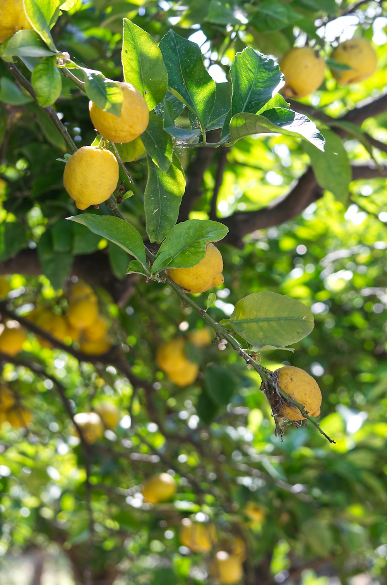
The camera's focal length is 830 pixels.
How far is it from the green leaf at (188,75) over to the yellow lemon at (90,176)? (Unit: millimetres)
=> 192 millimeters
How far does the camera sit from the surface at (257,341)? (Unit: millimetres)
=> 977 millimeters
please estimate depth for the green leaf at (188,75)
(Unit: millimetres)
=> 1023 millimeters
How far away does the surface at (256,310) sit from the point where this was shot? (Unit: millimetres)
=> 987 millimeters
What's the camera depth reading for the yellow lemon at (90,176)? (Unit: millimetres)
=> 943 millimeters
